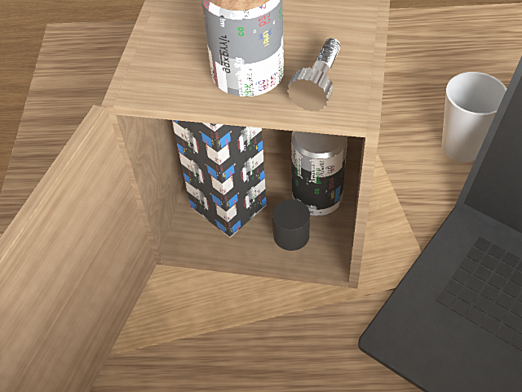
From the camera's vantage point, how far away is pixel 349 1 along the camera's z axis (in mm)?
712

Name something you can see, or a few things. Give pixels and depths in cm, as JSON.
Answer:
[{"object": "bolt", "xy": [315, 80], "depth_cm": 59.2}, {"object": "can", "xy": [318, 170], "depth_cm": 80.3}]

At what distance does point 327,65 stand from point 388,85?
0.443 metres

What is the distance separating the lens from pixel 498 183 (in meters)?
0.838

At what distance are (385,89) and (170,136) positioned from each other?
1.206ft

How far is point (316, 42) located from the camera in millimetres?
676

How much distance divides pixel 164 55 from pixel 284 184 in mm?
299

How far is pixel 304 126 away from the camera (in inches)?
24.18

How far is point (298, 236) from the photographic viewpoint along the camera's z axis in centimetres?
82.8

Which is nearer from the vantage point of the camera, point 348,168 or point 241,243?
point 241,243

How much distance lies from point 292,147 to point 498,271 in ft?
0.953

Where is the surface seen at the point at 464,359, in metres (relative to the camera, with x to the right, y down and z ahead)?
(0.226, 0.182, 0.758)

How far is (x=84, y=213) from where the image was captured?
64.6 cm

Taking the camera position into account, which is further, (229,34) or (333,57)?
(333,57)

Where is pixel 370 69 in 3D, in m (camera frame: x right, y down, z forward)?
(0.104, -0.121, 0.649)

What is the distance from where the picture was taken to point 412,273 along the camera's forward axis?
0.827 metres

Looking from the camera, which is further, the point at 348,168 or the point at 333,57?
the point at 348,168

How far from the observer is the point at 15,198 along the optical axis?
36.98 inches
